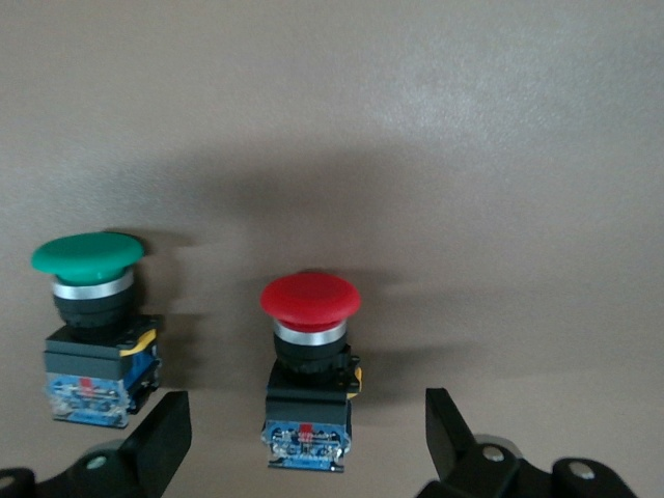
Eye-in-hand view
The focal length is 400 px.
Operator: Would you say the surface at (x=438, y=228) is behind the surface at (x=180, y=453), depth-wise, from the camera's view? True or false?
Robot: true
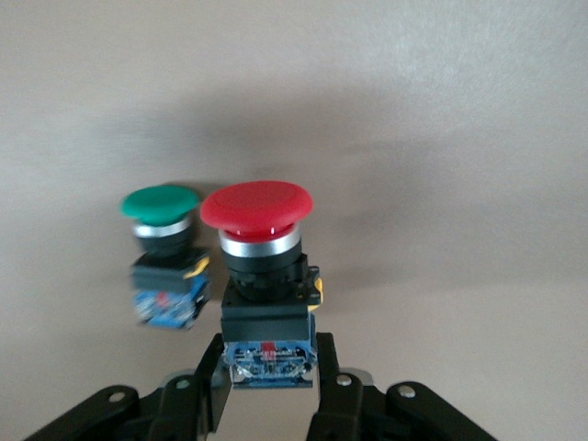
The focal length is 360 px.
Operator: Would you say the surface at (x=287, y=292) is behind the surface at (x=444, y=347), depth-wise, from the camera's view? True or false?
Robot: false
